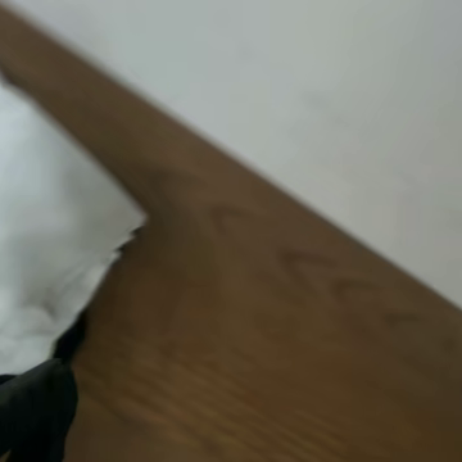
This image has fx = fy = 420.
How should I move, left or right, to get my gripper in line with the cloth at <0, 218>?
left
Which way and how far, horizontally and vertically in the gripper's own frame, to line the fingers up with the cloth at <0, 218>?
7.7in left and 2.0in down
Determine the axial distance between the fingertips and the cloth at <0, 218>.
around 7.8in
